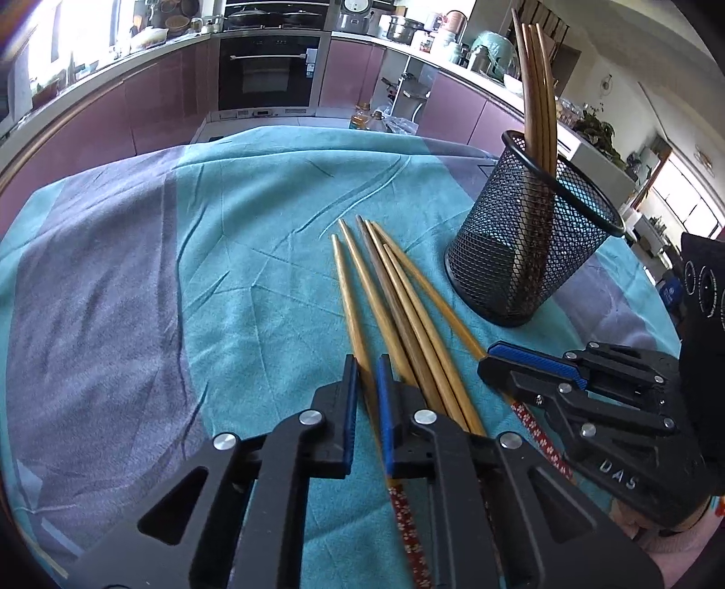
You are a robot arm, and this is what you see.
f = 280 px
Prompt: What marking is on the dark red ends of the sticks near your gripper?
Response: Small pale floral pattern

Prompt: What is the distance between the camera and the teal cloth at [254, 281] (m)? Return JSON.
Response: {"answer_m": 0.142}

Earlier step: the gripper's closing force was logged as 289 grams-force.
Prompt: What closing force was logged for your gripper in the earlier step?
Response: 289 grams-force

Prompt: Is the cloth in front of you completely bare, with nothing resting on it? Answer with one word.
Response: No

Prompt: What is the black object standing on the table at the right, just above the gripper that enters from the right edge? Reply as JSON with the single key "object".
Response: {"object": "mesh pencil cup"}

